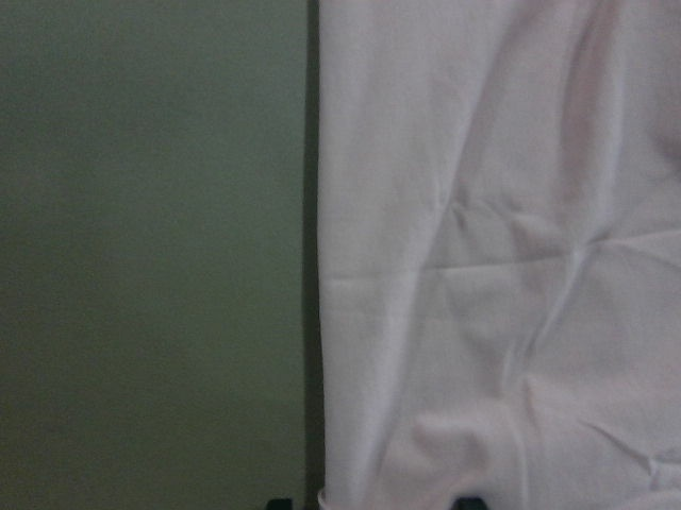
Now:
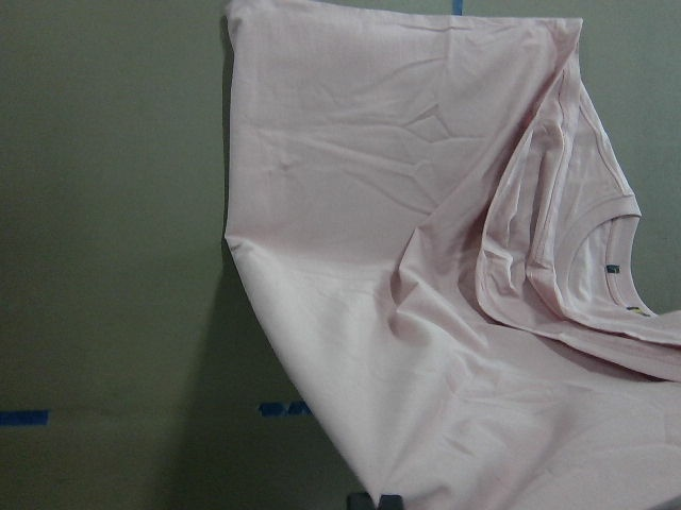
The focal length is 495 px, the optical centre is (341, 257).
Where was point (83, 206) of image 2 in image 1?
[30, 155]
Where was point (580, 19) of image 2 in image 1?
out of view
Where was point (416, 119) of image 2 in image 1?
out of view
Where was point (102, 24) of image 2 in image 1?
out of view
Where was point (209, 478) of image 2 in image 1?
out of view
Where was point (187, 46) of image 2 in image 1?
out of view
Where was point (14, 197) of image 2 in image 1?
out of view
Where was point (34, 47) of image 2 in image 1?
out of view
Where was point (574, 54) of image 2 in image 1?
out of view
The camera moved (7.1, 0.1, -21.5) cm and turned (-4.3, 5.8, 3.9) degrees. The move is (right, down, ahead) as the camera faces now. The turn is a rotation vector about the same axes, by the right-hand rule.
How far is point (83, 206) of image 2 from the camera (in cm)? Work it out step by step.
In image 1: (30, 155)
Lens distortion: small
Without the rotation = (30, 155) rotated by (4.3, -5.8, -3.9) degrees = (-60, 132)
Shift in x = -60 - 83 = -143 px
Pixels from centre = -60 - 341 = -401 px
Depth = (focal length * move right - pixels from centre * move ahead) / shift = (495 * 7.1 - (-401) * (-21.5)) / (-143) = (3514.5 - 8621.5) / (-143) = -5107 / (-143) = 35.7 cm
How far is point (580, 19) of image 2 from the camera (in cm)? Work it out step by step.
In image 1: out of view, so can't triangulate
Depth: about 46.2 cm
